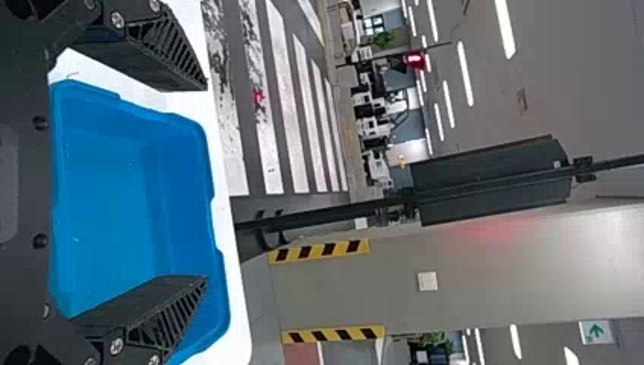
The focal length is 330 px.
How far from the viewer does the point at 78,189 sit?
0.382 metres

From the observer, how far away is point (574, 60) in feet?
9.353

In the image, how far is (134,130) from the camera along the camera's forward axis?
442mm

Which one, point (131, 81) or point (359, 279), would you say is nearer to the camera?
point (131, 81)

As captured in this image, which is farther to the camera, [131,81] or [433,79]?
[433,79]

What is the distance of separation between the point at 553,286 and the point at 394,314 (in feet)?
3.465

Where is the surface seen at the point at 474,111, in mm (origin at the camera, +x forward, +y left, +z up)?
(6121, -2748, 1290)

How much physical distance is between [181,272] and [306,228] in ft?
10.540

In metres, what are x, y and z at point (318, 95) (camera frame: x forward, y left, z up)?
(5.478, 0.148, 1.426)

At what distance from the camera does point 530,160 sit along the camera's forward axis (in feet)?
5.179

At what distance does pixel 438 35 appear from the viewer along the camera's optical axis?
710.7cm

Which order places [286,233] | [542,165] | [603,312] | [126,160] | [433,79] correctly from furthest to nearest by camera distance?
[433,79], [286,233], [603,312], [542,165], [126,160]

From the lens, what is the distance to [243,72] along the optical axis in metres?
2.731

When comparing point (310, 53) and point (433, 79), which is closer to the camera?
point (310, 53)

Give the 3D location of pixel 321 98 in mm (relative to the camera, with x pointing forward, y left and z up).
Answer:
(5618, 100, 1411)

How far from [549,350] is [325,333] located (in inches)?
118.97

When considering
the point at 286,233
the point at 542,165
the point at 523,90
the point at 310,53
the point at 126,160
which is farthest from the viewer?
the point at 310,53

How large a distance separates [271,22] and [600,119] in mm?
3288

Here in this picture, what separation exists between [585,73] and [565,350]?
2.795 metres

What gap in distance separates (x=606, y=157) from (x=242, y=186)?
113.17 inches

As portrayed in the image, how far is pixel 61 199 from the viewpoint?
0.294 m

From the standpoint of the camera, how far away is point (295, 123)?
3911 millimetres

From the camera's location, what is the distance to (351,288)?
2430 mm
